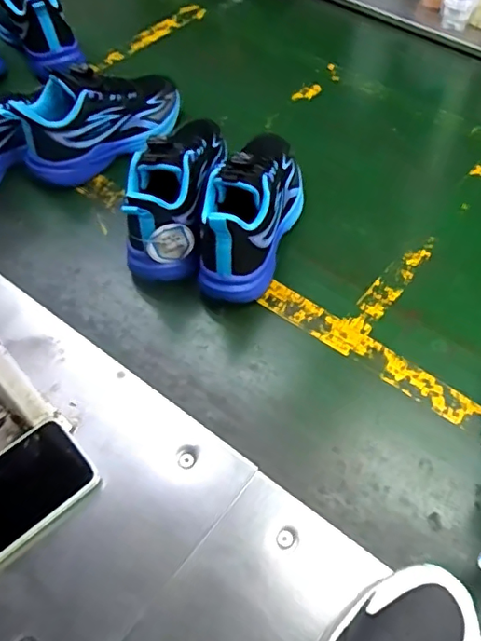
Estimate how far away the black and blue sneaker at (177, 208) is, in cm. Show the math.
Edge pixels: (195, 119), (151, 281)
Real size parallel to the image plane: about 19.9 cm
Size in the image = sqrt((195 - 151)^2 + (281 - 119)^2) = 168 px
Focal length: about 540 px
Distance from the camera = focal length * real size / size in the image = 540 * 19.9 / 168 = 64.0 cm
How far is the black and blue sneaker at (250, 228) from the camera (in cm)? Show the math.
Edge pixels: (266, 133), (234, 303)
Real size parallel to the image plane: about 19.7 cm
Size in the image = sqrt((266 - 234)^2 + (303 - 133)^2) = 173 px
Distance from the camera = focal length * real size / size in the image = 540 * 19.7 / 173 = 61.5 cm
